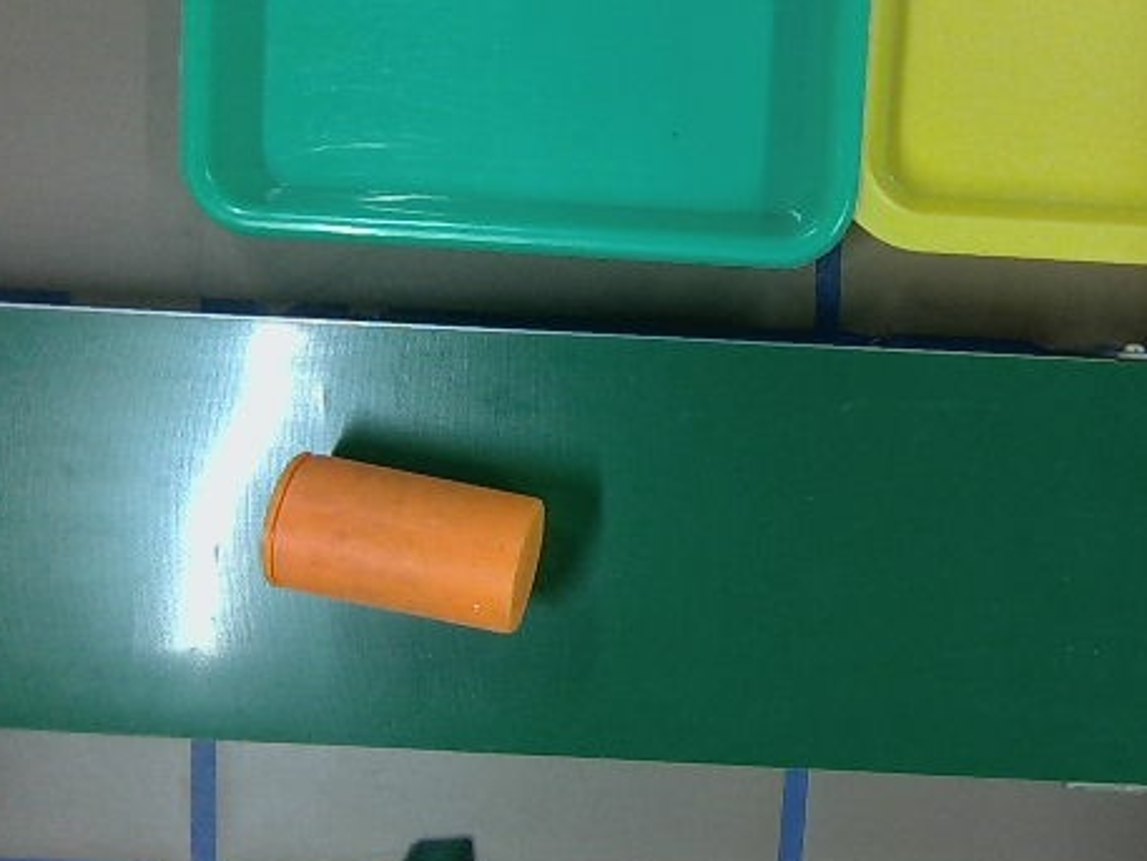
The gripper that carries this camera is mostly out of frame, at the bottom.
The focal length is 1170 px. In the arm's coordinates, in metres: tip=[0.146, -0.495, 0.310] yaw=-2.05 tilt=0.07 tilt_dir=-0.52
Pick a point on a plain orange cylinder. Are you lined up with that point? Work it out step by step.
Plain orange cylinder: pixel (362, 535)
Going straight down, the gripper lands at: (773, 572)
Error right in the picture ≈ -0.132 m
Error up in the picture ≈ 0.020 m
Picture right, in the arm's axes = (cos(yaw), sin(yaw)) = (cos(-2.05), sin(-2.05)) = (-0.461, -0.887)
Picture up, in the arm's axes = (-sin(yaw), cos(yaw)) = (0.887, -0.461)
Move = error right × picture right + error up × picture up = -0.132 × (-0.461, -0.887) + 0.020 × (0.887, -0.461) = (0.079, 0.108) m
Target = tip + move = (0.146, -0.495) + (0.079, 0.108) = (0.225, -0.387) m
Length of the move = √(0.079² + 0.108²) = 0.134 m
Lined up (within 0.02 m)? 0.134 ≥ 0.02, so no
